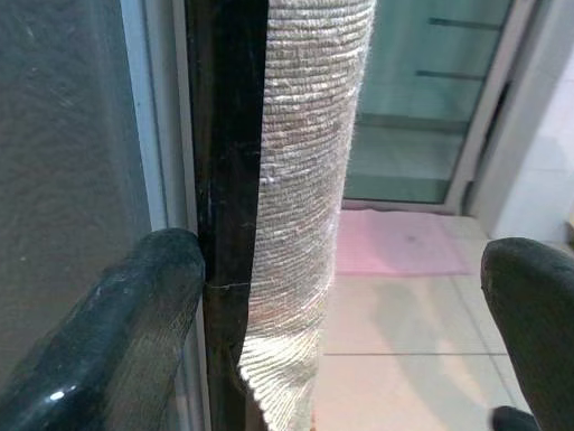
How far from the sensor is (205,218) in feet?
0.30

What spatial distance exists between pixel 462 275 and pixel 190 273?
4.281 ft

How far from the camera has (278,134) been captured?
0.08m

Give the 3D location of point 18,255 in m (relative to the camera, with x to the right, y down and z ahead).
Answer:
(-0.062, 0.009, 0.107)

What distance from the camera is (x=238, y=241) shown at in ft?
0.32

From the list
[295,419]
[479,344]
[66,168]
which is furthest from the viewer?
[479,344]

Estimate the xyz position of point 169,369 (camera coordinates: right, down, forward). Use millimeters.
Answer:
(-21, 28, 83)

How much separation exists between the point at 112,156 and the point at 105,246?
0.03m

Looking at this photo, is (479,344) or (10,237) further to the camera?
(479,344)

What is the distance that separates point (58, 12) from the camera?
81 millimetres

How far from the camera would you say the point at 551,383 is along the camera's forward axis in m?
0.07

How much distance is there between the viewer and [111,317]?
0.07 m

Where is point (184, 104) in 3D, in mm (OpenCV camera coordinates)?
(-19, -21, 86)

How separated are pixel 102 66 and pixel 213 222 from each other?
0.04 m

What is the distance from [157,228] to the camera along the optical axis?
0.351ft

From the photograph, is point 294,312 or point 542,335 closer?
point 542,335

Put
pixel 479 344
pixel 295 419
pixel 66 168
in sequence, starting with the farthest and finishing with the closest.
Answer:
pixel 479 344 > pixel 295 419 > pixel 66 168

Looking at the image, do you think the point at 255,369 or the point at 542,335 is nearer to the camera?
the point at 542,335

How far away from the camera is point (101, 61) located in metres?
0.09

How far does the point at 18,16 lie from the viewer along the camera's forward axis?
7.9 centimetres

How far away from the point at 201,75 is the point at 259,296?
2.08 inches

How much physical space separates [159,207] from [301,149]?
0.123ft

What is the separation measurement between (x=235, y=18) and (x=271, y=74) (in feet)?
0.04
